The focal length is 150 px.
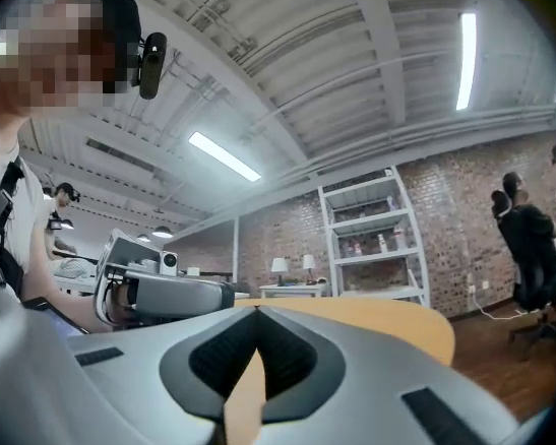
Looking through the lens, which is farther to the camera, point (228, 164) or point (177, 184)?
point (177, 184)

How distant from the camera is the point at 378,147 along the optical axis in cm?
200.6

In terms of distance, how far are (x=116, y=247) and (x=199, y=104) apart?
87.32 inches

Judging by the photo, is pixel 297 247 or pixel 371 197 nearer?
pixel 371 197

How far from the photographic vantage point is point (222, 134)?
6.721 feet

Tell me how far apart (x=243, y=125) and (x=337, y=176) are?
1710mm

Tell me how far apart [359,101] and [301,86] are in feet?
2.71

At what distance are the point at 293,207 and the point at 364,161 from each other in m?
1.47

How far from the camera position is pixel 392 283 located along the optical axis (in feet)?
5.60

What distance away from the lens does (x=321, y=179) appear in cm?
266.4

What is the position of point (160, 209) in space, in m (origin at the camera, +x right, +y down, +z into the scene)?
(-3.041, -0.352, 3.306)

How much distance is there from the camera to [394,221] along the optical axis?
170.8cm

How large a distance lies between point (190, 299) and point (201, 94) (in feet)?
7.28

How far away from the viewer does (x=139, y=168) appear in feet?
6.29

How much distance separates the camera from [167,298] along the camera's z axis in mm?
82

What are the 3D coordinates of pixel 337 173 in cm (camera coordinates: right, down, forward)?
(103.9, -84.4, 253.7)

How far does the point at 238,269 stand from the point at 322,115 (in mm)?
3181

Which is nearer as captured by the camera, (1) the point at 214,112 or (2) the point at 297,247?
(1) the point at 214,112

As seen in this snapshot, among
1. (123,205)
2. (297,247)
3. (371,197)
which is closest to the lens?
(371,197)

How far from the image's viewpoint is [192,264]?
160.25 inches

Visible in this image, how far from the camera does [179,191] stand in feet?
10.48

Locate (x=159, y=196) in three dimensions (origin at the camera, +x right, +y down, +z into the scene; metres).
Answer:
(-3.092, -0.708, 3.307)

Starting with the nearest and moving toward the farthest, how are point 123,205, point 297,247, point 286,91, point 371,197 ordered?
point 286,91
point 371,197
point 297,247
point 123,205
